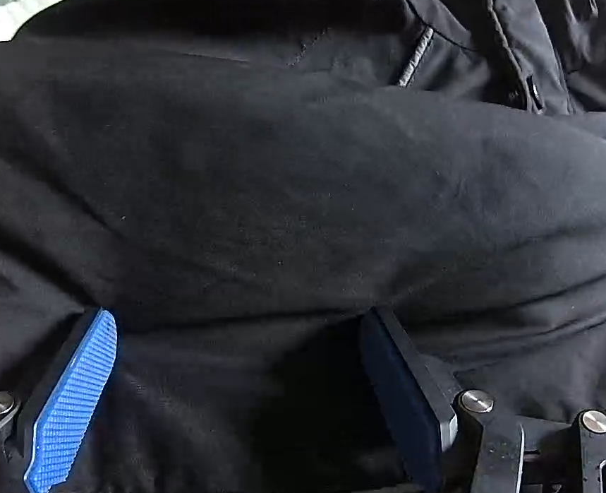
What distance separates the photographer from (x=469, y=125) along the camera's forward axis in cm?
11.8

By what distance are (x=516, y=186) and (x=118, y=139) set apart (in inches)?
4.48

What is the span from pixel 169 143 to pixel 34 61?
0.052m

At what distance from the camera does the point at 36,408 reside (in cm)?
6.9

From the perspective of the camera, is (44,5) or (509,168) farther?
(44,5)

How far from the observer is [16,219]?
98mm

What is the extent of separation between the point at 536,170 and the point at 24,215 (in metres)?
0.150

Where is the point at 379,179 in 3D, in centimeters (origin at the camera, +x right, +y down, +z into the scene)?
(2.0, -1.7, 11.2)

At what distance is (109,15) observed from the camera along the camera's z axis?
12.2cm

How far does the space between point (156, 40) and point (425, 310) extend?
122mm

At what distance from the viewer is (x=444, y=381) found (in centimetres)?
8.8

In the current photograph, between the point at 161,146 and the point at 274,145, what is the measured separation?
0.029 meters

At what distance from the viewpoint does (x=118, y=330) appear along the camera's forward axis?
11.3 cm

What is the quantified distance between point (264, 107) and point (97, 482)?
11.4 cm

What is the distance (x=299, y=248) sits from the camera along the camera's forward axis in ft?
0.373

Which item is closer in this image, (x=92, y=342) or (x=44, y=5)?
(x=92, y=342)

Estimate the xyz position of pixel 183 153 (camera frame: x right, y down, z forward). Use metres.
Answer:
(-0.030, -0.023, 0.105)

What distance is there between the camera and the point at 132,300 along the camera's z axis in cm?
11.0

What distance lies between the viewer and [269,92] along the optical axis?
10.8 cm

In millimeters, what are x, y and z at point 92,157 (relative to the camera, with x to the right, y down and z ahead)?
(-55, -23, 103)
